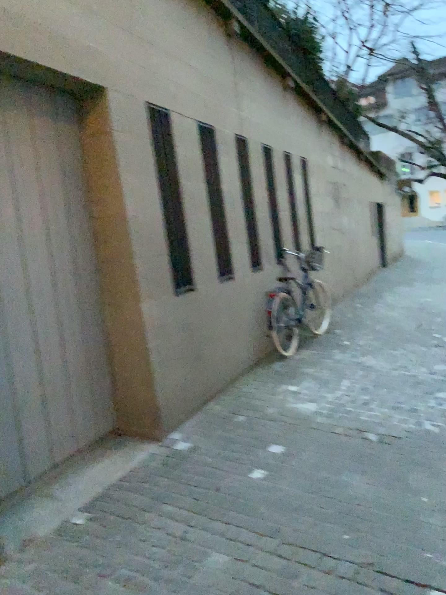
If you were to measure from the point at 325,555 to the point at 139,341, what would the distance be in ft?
5.89

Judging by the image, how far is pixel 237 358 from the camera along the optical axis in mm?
4852

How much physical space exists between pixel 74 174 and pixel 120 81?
2.38ft

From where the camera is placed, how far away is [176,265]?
156 inches

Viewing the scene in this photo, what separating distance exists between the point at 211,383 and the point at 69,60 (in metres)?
2.72

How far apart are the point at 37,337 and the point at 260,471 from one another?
1516 millimetres

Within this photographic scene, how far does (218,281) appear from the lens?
468 centimetres

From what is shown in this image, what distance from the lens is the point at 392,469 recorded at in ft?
8.92

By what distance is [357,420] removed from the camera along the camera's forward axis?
3385 millimetres

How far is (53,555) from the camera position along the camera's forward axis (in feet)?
7.19

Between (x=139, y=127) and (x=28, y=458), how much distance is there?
232cm

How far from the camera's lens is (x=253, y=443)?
3.16 m

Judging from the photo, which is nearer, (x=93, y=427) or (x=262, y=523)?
(x=262, y=523)

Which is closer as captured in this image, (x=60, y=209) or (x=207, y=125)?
(x=60, y=209)

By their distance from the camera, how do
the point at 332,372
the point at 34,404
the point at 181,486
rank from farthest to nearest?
the point at 332,372 > the point at 34,404 > the point at 181,486

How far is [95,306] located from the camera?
11.2 ft

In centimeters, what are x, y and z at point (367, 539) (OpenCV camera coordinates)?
(64, 109, 216)

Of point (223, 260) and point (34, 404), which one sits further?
point (223, 260)

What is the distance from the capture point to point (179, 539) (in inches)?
88.1

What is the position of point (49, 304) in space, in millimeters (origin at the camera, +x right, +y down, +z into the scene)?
(-1059, 83, 3016)

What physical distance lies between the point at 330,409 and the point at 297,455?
761mm

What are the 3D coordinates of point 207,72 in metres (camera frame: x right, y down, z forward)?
(-0.15, -2.09, 4.71)

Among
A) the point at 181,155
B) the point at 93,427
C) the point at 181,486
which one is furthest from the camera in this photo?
the point at 181,155
